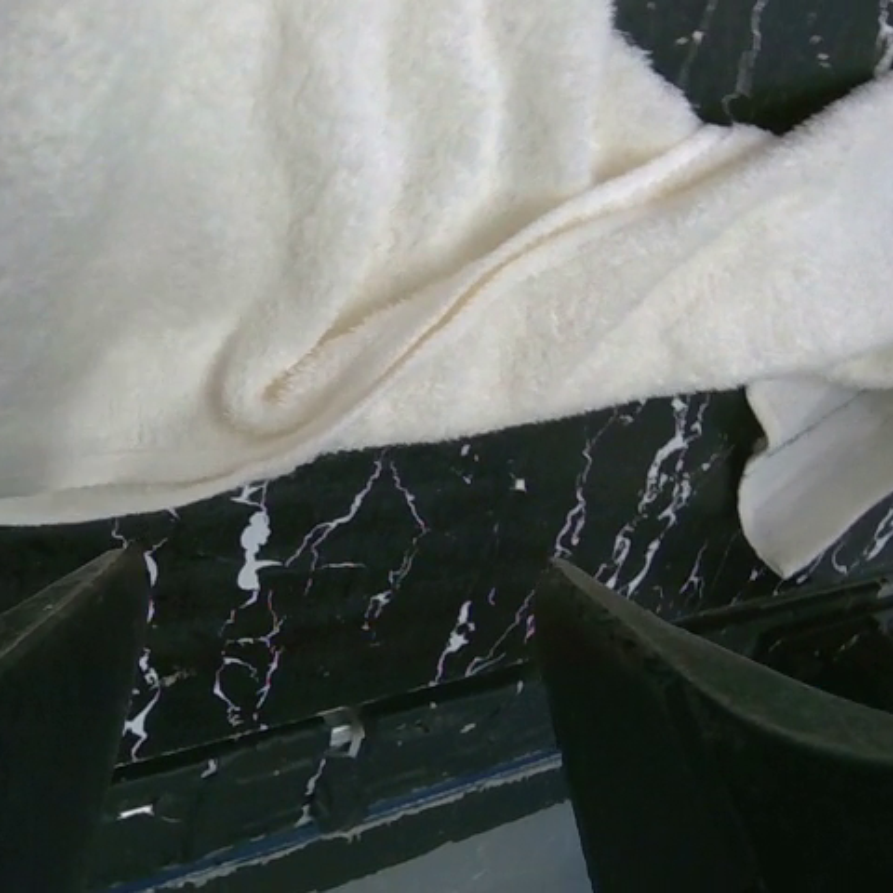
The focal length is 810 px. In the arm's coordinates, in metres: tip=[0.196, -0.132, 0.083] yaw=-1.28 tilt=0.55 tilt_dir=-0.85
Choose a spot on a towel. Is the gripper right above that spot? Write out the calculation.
Towel: pixel (34, 261)
Where the gripper would land: (234, 422)
Offset right in the picture: about -0.035 m
Offset up in the picture: about 0.052 m
Picture right, in the arm's axes = (cos(yaw), sin(yaw)) = (cos(-1.28), sin(-1.28)) = (0.287, -0.958)
Picture up, in the arm's axes = (-sin(yaw), cos(yaw)) = (0.958, 0.287)
Move = offset right * picture right + offset up * picture up = -0.035 * (0.287, -0.958) + 0.052 * (0.958, 0.287) = (0.040, 0.048) m
Goal = tip + move = (0.196, -0.132) + (0.040, 0.048) = (0.236, -0.084) m
Length of the move = sqrt(0.040^2 + 0.048^2) = 0.062 m
Lined up (within 0.02 m)? 0.062 >= 0.02, so no
